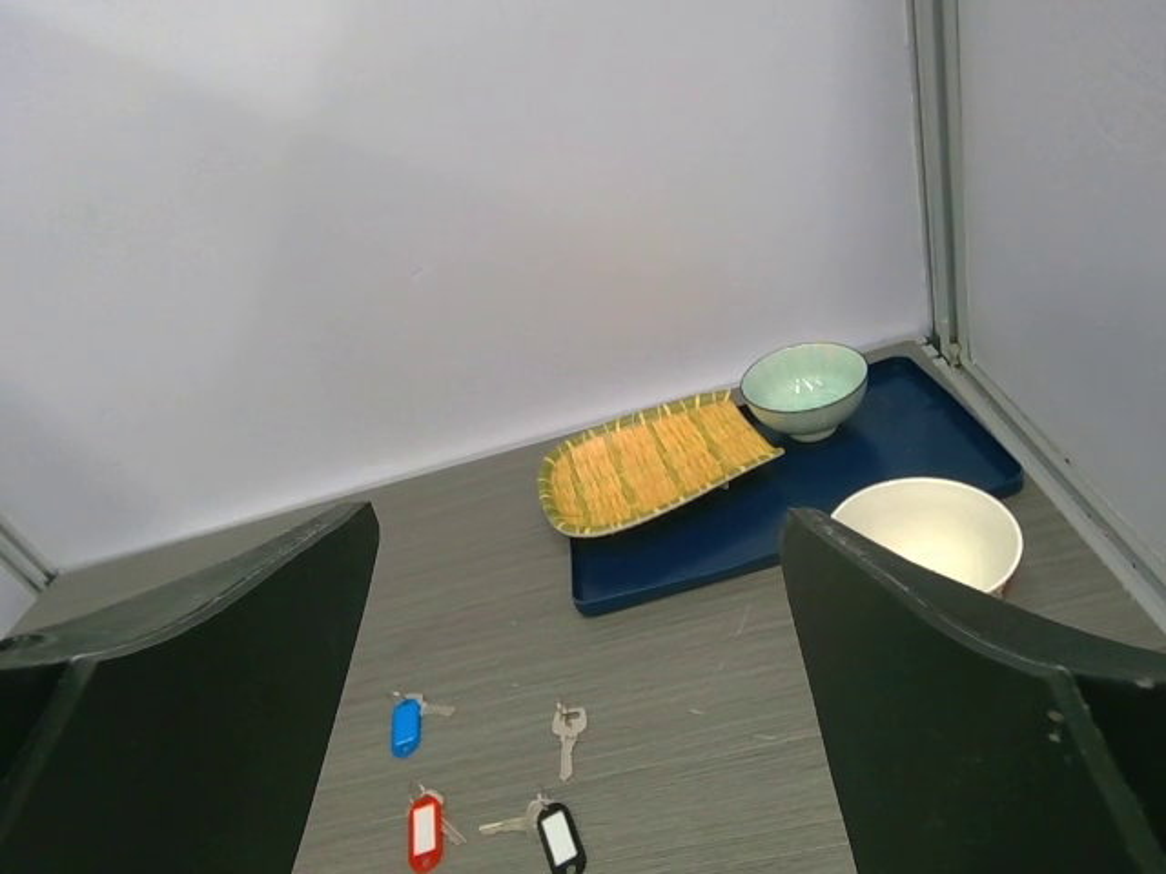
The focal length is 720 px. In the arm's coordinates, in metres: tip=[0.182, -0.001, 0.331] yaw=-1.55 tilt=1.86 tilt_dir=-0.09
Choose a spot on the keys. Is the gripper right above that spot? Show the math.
Keys: pixel (425, 833)
Where the gripper would land: below the picture
Offset right in the picture ≈ -0.216 m
Offset up in the picture ≈ 0.133 m
Picture right, in the arm's axes = (cos(yaw), sin(yaw)) = (cos(-1.55), sin(-1.55)) = (0.021, -1.000)
Picture up, in the arm's axes = (-sin(yaw), cos(yaw)) = (1.000, 0.021)
Move = offset right × picture right + offset up × picture up = -0.216 × (0.021, -1.000) + 0.133 × (1.000, 0.021) = (0.128, 0.219) m
New position = tip + move = (0.182, -0.001) + (0.128, 0.219) = (0.310, 0.218) m
Length of the move = √(0.128² + 0.219²) = 0.254 m
Lined up (within 0.02 m)? 0.254 ≥ 0.02, so no
